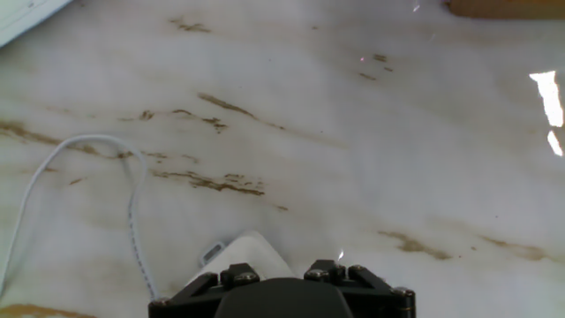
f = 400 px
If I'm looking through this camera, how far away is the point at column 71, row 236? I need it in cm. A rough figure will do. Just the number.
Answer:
32
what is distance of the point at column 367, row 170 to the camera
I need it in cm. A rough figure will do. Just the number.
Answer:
31
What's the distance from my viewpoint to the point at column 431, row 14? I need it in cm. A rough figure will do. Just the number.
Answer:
30
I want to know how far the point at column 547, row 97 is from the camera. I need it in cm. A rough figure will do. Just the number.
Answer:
30
